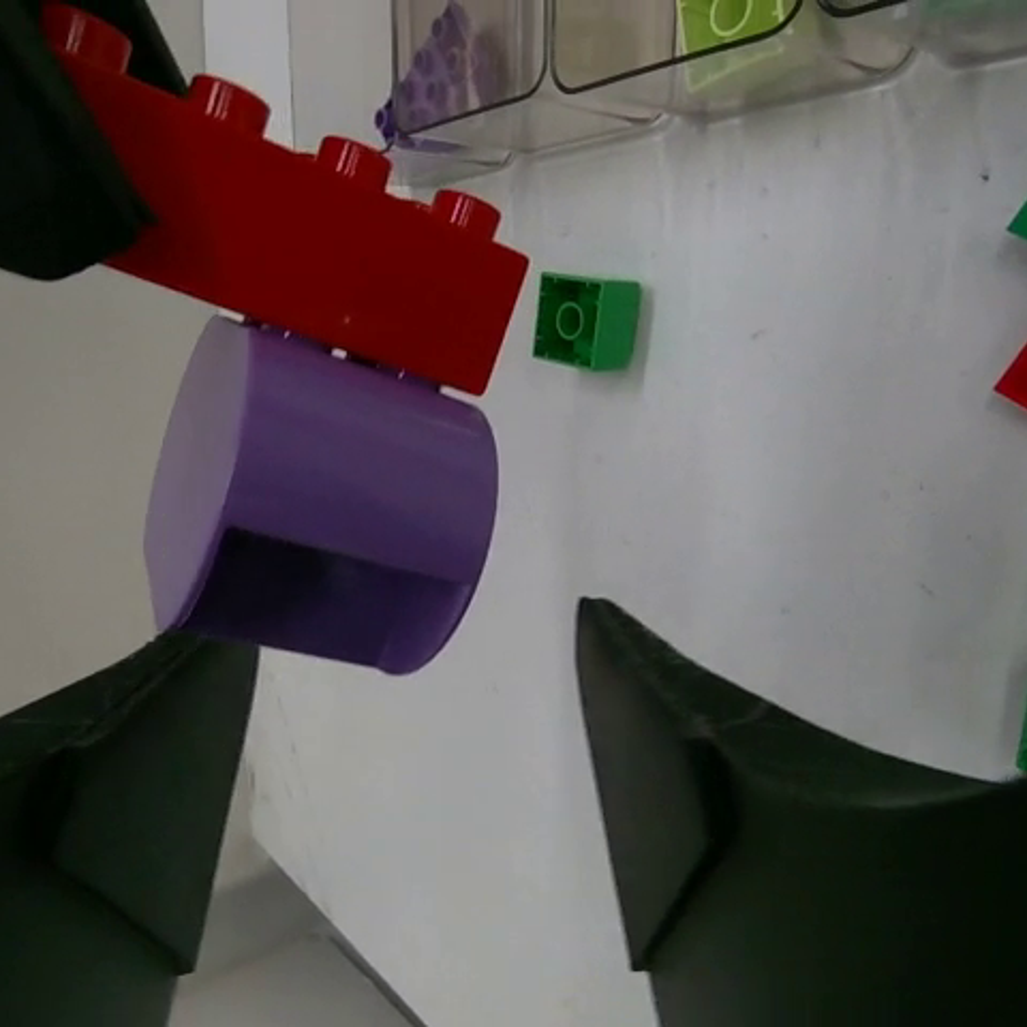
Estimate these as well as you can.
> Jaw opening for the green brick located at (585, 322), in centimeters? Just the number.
3.7
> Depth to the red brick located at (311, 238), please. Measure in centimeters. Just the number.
9.6
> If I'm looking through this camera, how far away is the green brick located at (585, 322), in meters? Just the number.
0.298
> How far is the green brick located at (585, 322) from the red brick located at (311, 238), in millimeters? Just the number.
217
